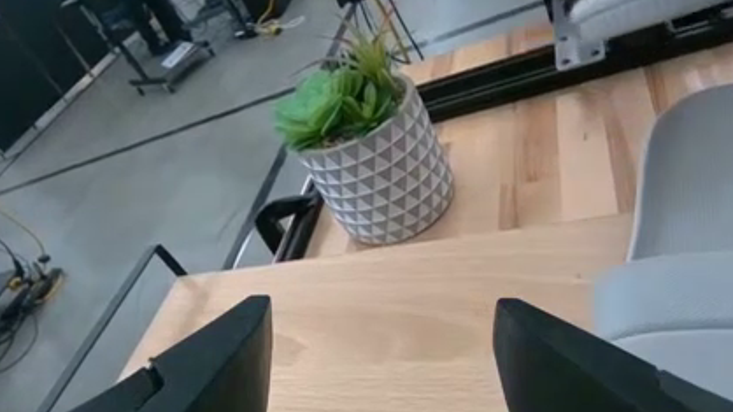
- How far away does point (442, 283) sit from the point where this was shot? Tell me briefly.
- 0.38 meters.
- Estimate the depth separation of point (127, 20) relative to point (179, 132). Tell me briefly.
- About 0.80 meters.
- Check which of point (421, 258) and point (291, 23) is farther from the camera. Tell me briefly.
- It's point (291, 23).
